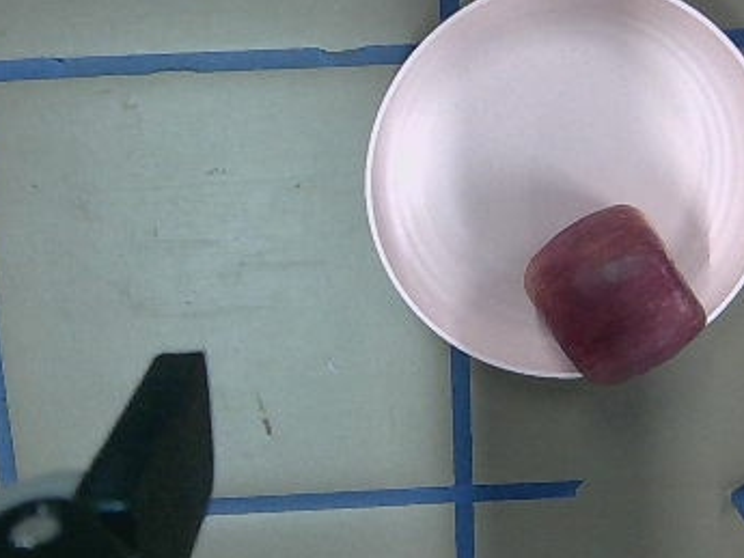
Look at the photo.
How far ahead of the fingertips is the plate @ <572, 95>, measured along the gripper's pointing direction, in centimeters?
33.7

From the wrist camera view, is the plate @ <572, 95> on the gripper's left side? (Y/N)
N.

